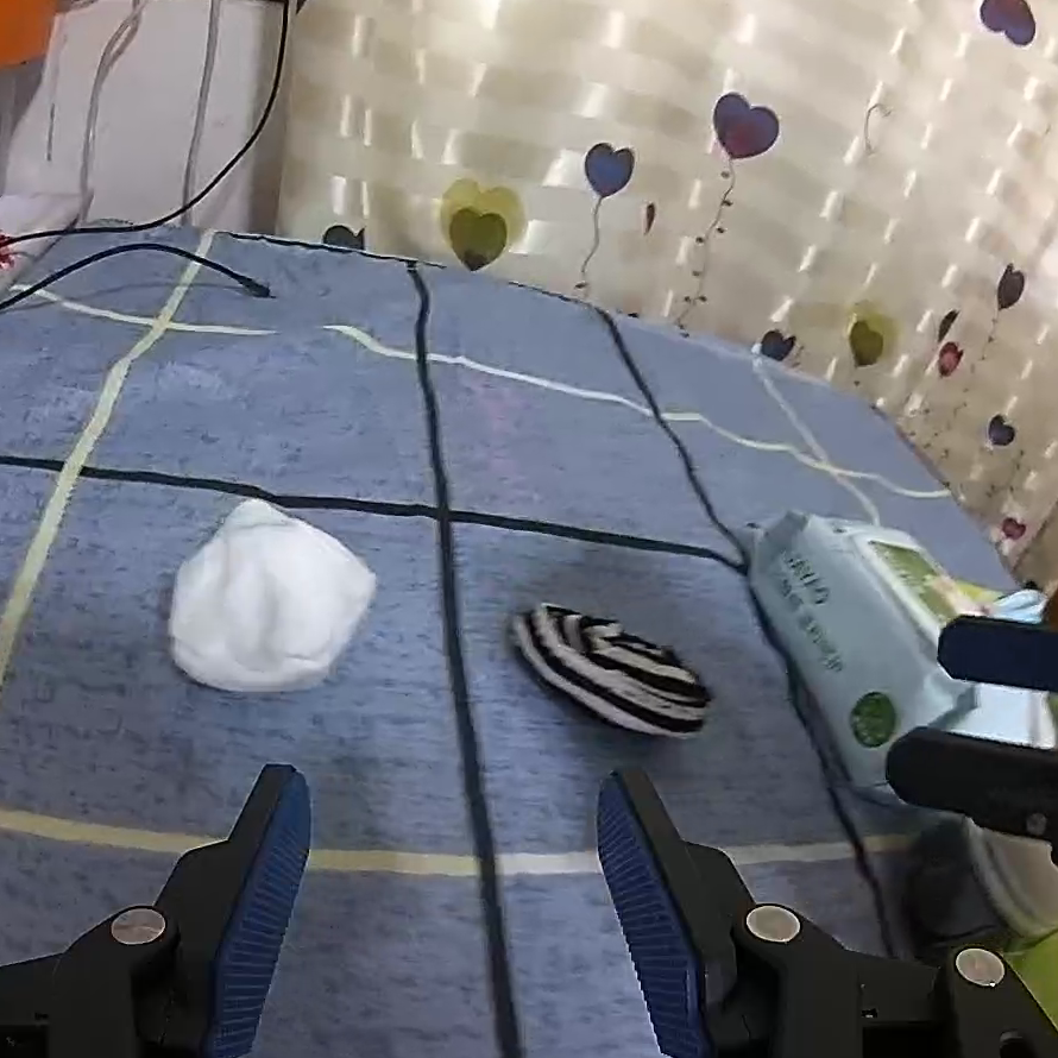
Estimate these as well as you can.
What is the depth value of the blue checked tablecloth at 73,634? (in cm)
Answer: The camera is 22.8 centimeters from the blue checked tablecloth at 73,634.
At which pixel can you see the striped sock ball, and how far away, in cm?
Answer: 608,666, 25.5 centimeters
Locate a white sock ball with one point.
Answer: 269,598
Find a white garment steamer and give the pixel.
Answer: I can't tell, because I don't see any white garment steamer.
